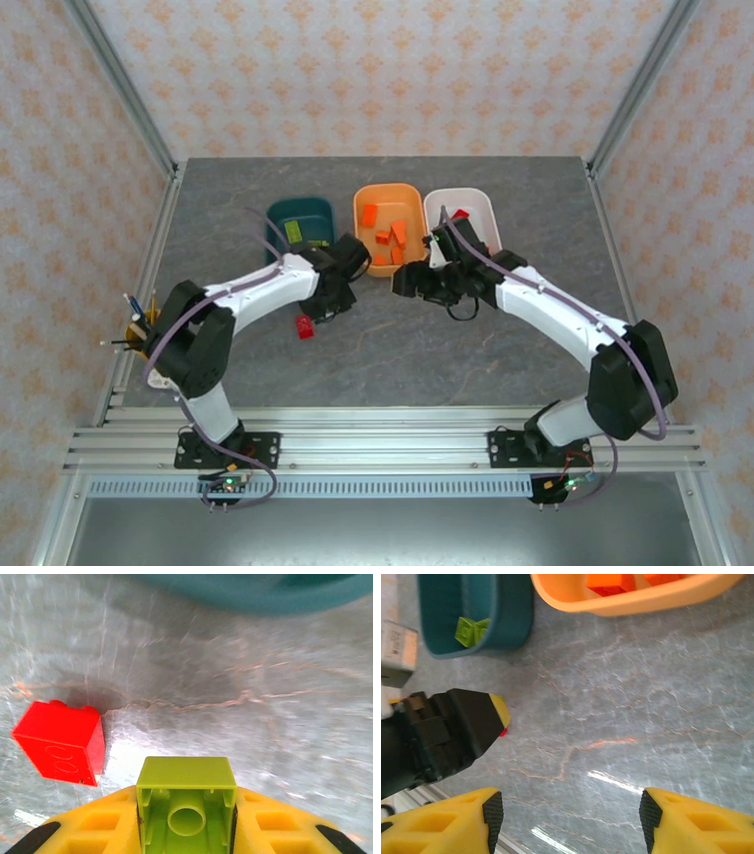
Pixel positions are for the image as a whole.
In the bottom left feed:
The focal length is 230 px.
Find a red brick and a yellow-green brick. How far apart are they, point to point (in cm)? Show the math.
Red brick: pixel (58, 746), depth ≈ 10.2 cm
Yellow-green brick: pixel (186, 775), depth ≈ 8.3 cm
Gap in the image plane ≈ 5.8 cm
Depth gap = 10.2 - 8.3 = 1.9 cm
Total distance = √(gap in the image plane² + depth gap²) = √(5.8² + 1.9²) = 6.1 cm
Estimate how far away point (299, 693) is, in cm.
13.1
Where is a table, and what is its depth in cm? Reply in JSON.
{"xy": [262, 720], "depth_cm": 13.4}
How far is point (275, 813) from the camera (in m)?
0.07
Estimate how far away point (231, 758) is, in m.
0.14
